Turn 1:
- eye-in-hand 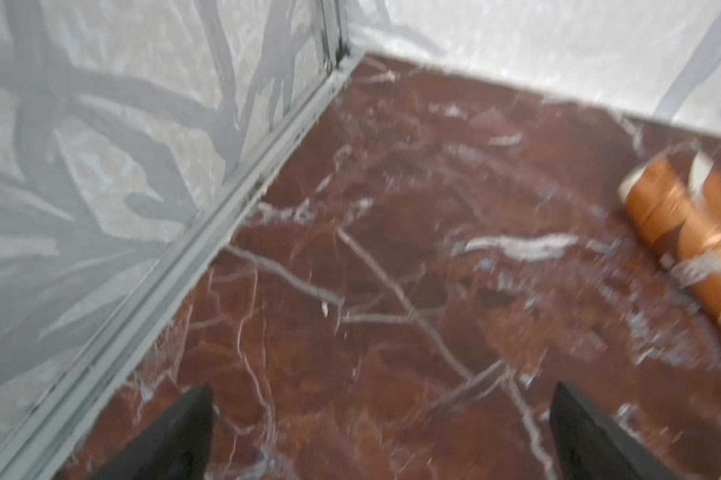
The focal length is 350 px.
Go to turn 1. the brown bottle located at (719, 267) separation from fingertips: 24.8 cm
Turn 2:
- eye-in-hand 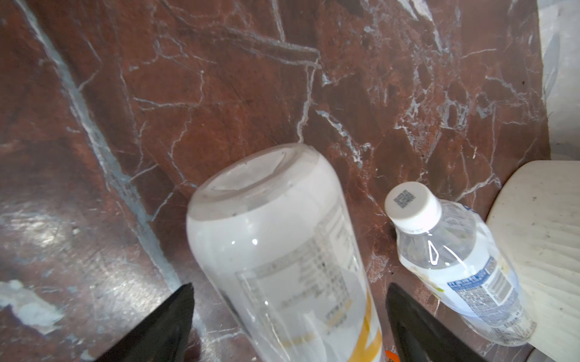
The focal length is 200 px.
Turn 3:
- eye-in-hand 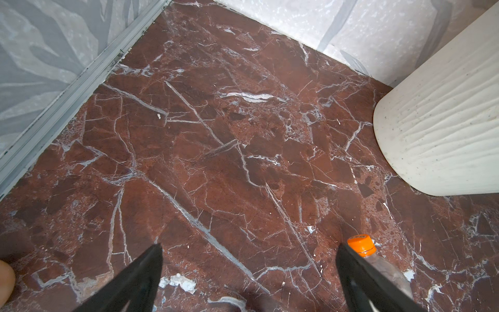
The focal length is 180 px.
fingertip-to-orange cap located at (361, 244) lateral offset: 15.1 cm right
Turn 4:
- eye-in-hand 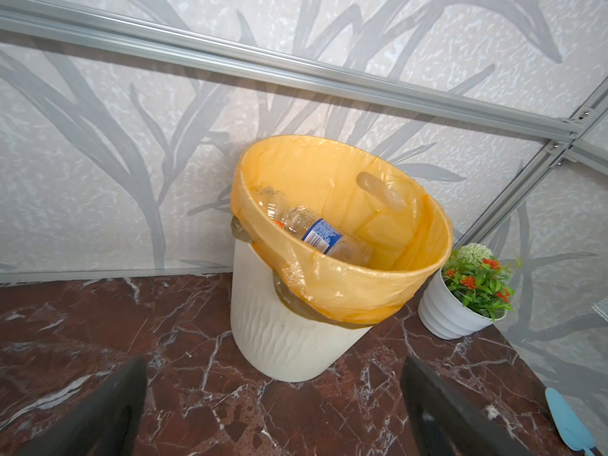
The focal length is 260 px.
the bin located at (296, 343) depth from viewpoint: 32.6 cm
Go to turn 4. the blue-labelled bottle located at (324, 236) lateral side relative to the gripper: right
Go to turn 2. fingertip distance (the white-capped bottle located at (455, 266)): 11.6 cm
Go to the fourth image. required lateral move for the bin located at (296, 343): right
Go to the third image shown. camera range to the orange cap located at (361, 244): 23.0 cm
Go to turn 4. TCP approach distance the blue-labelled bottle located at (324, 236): 26.3 cm
